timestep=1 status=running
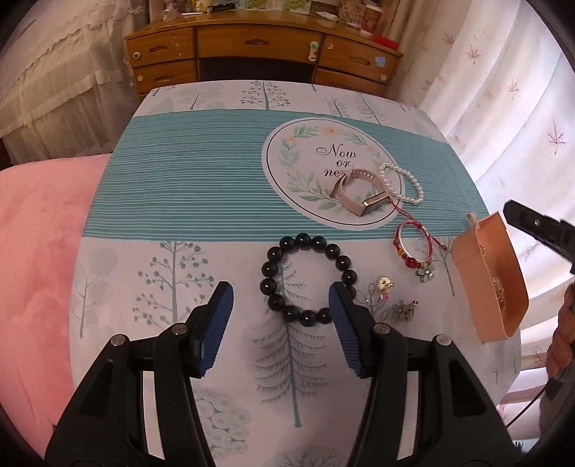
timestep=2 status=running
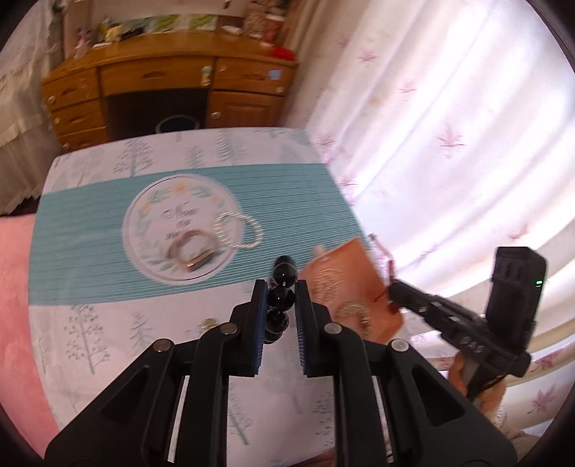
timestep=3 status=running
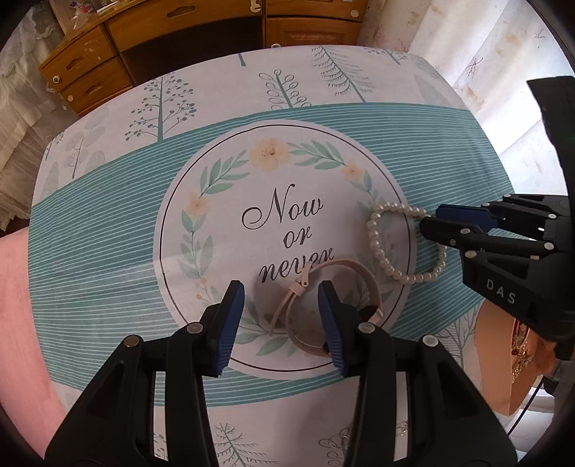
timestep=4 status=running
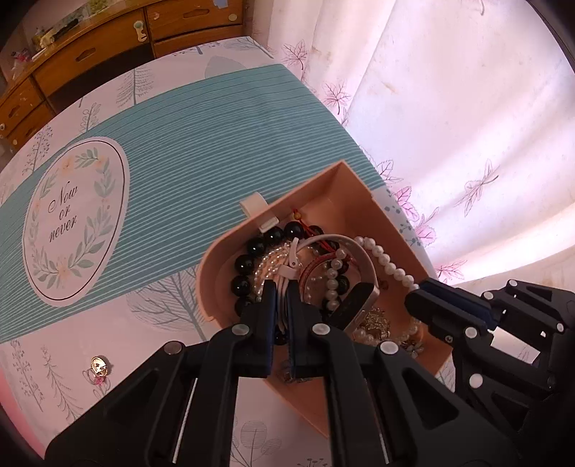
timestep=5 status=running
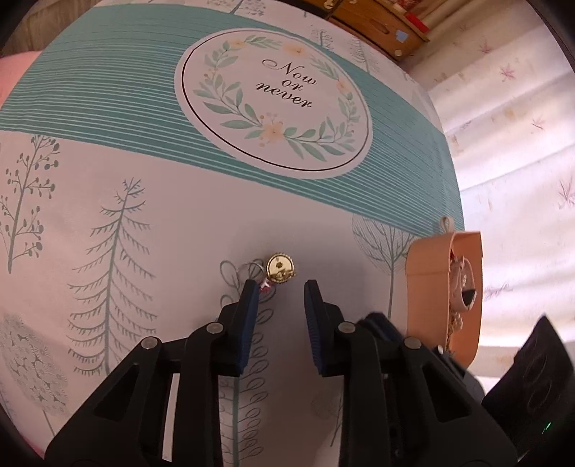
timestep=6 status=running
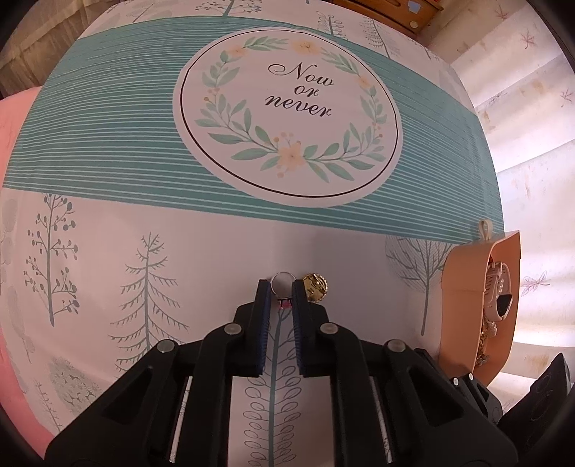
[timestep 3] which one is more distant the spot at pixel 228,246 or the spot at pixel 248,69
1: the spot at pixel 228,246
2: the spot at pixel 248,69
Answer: 2
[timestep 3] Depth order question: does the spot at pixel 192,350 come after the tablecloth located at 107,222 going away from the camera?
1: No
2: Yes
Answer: 1
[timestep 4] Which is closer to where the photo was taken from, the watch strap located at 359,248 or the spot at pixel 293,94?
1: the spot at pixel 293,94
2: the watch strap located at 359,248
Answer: 2
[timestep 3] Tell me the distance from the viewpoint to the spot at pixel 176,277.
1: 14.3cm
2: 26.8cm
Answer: 1
